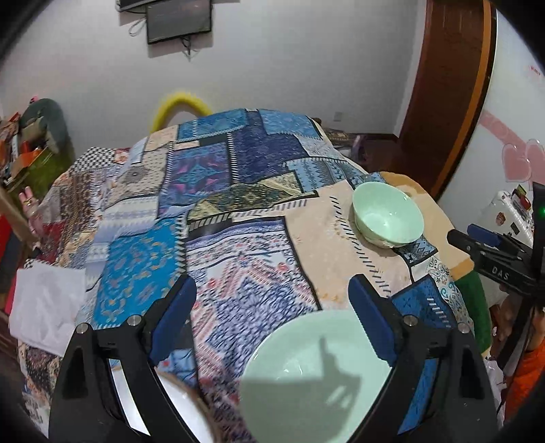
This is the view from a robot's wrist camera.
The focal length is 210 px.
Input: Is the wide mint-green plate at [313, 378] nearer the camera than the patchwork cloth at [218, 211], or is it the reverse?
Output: the wide mint-green plate
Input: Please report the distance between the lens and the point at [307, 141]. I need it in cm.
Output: 59.9cm
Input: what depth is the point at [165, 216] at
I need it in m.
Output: 0.413m
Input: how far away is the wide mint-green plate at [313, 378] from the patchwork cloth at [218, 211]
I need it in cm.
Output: 31.0cm
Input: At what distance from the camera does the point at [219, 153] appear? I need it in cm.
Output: 60.9cm
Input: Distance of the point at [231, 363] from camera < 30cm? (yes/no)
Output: yes
